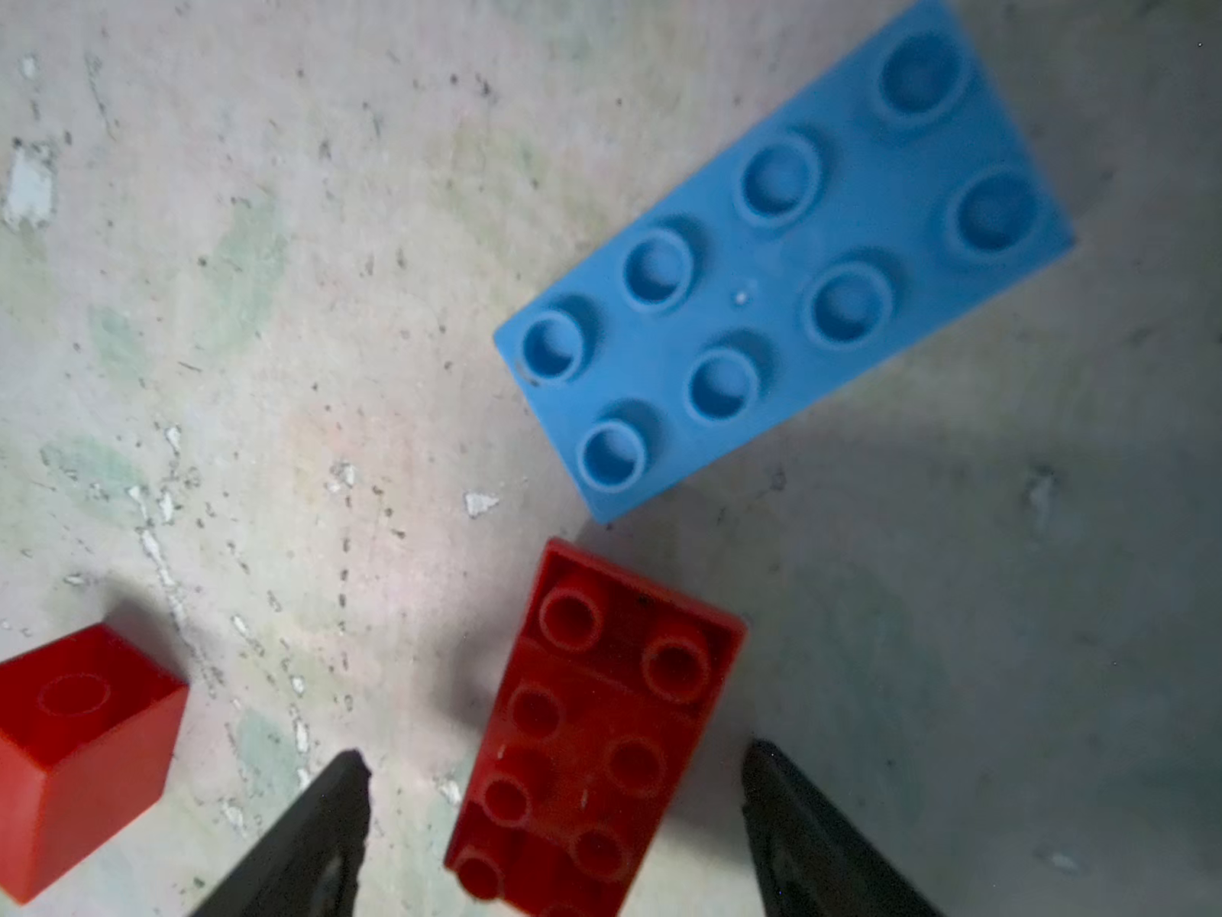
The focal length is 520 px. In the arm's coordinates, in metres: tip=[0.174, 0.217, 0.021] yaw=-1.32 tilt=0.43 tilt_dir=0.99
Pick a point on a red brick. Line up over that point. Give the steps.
Red brick: at (595, 715)
Where the gripper would land: (545, 769)
Offset right in the image ≈ 0.012 m
Offset up in the image ≈ 0.018 m
Image right, in the arm's axes = (cos(yaw), sin(yaw)) = (cos(-1.32), sin(-1.32)) = (0.248, -0.969)
Image up, in the arm's axes = (-sin(yaw), cos(yaw)) = (0.969, 0.248)
Move = offset right × image right + offset up × image up = 0.012 × (0.248, -0.969) + 0.018 × (0.969, 0.248) = (0.020, -0.007) m
Goal = tip + move = (0.174, 0.217) + (0.020, -0.007) = (0.194, 0.210) m
Length of the move = √(0.020² + (-0.007)²) = 0.021 m
Lined up to begin with (within 0.02 m)? 0.021 ≥ 0.02, so no
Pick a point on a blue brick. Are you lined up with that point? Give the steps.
Blue brick: at (787, 264)
Where the gripper would land: (545, 769)
Offset right in the image ≈ 0.035 m
Offset up in the image ≈ 0.079 m
Image right, in the arm's axes = (cos(yaw), sin(yaw)) = (cos(-1.32), sin(-1.32)) = (0.248, -0.969)
Image up, in the arm's axes = (-sin(yaw), cos(yaw)) = (0.969, 0.248)
Move = offset right × image right + offset up × image up = 0.035 × (0.248, -0.969) + 0.079 × (0.969, 0.248) = (0.085, -0.014) m
Goal = tip + move = (0.174, 0.217) + (0.085, -0.014) = (0.259, 0.203) m
Length of the move = √(0.085² + (-0.014)²) = 0.086 m
Lined up (within 0.02 m)? 0.086 ≥ 0.02, so no
